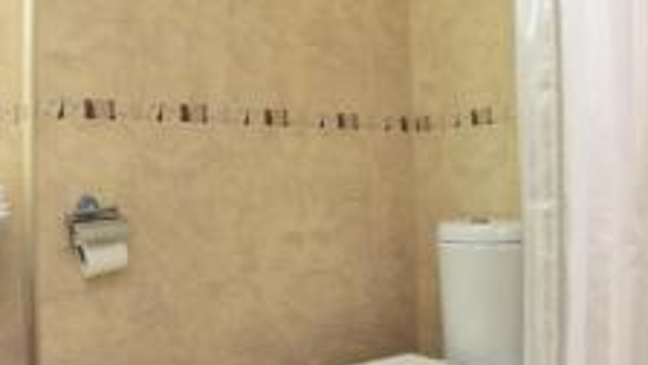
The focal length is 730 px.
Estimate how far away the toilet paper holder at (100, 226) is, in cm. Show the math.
Endpoints: (64, 223), (128, 223)
Physical size ≈ 16.2 cm
Size in pixels = 128 - 64 = 64 px
Depth = focal length × physical size / size in pixels = 730 × 16.2 / 64 = 184.8 cm
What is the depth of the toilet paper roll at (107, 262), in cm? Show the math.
Endpoints: (80, 260), (129, 260)
Physical size ≈ 12.3 cm
Size in pixels = 129 - 80 = 49 px
Depth = focal length × physical size / size in pixels = 730 × 12.3 / 49 = 183.2 cm
